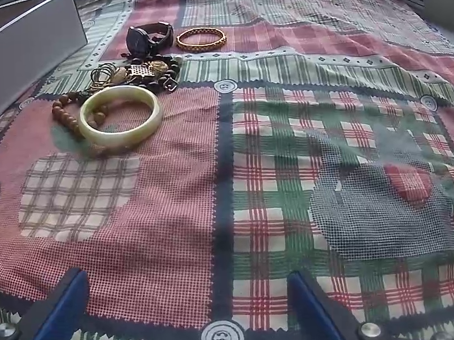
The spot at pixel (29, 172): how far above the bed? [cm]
0.0cm

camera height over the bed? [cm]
16.2cm

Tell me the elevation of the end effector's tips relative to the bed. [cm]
3.6cm

